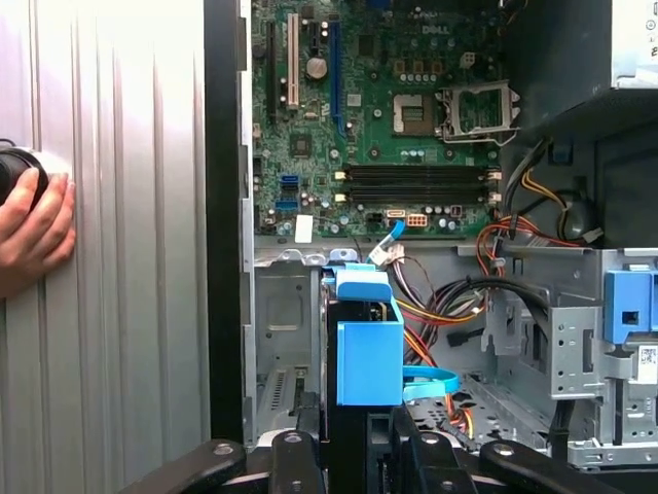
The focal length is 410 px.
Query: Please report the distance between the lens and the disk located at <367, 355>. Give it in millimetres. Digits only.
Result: 119
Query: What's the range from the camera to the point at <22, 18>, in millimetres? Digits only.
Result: 395
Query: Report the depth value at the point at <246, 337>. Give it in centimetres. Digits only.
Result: 24.7
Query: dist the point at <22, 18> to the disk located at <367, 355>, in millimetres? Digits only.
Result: 491
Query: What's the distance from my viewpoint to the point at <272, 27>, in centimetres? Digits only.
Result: 38.5
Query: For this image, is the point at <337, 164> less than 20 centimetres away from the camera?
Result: No
